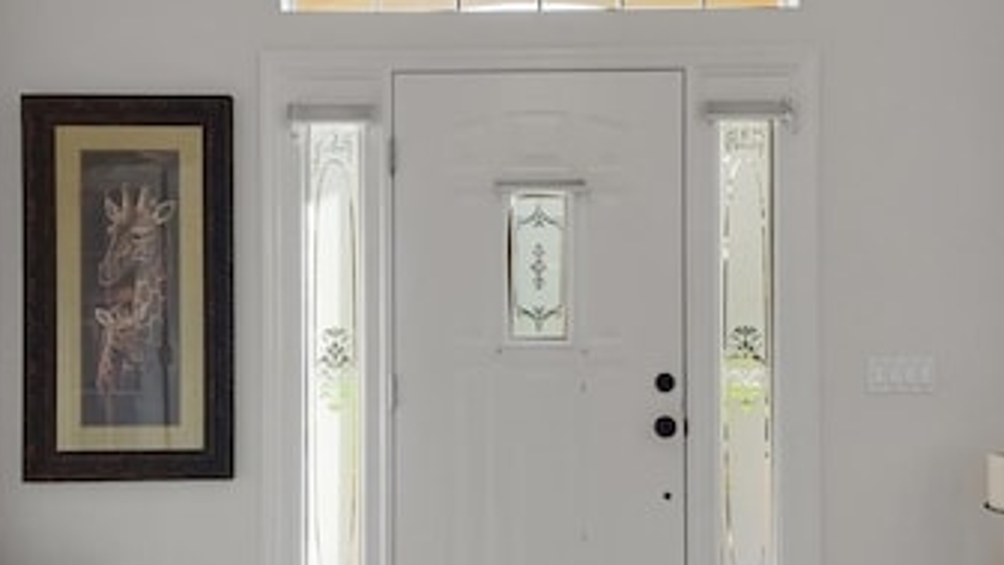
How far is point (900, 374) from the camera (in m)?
3.277
